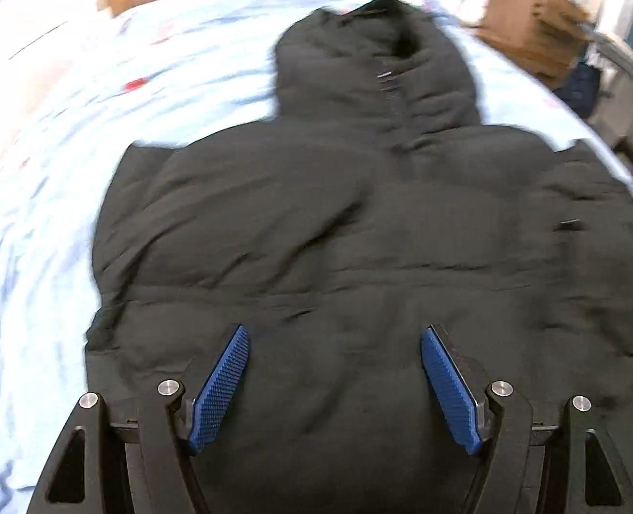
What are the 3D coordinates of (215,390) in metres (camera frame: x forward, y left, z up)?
(0.079, 0.031, -0.040)

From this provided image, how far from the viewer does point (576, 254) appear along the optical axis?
0.414ft

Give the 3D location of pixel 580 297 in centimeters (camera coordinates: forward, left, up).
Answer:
(11.5, -14.5, -2.4)

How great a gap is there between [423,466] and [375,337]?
5.8cm

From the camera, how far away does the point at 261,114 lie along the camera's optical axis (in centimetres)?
33.0

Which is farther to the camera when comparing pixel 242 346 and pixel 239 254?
pixel 239 254

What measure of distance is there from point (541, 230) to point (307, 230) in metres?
0.142

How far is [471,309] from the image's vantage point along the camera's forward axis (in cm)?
12.7

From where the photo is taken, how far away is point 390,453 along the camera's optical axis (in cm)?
8.8

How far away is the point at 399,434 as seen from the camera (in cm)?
9.2

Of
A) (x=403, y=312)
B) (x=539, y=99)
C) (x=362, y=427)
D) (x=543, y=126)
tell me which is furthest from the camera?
(x=539, y=99)

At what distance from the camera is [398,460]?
0.283ft

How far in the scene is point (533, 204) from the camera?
16.0 centimetres

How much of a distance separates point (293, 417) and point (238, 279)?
0.230 feet

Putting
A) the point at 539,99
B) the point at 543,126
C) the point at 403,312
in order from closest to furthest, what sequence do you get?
the point at 403,312 → the point at 543,126 → the point at 539,99

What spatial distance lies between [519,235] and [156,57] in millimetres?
740

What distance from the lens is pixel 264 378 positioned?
10.7 cm

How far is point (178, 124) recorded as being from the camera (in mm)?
325

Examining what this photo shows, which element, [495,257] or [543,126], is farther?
[543,126]

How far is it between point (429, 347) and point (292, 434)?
0.199 ft

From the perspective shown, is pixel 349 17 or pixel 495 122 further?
pixel 349 17

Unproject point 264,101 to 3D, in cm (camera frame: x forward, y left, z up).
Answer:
(34.9, 7.0, 20.2)

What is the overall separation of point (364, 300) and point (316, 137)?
0.152 meters
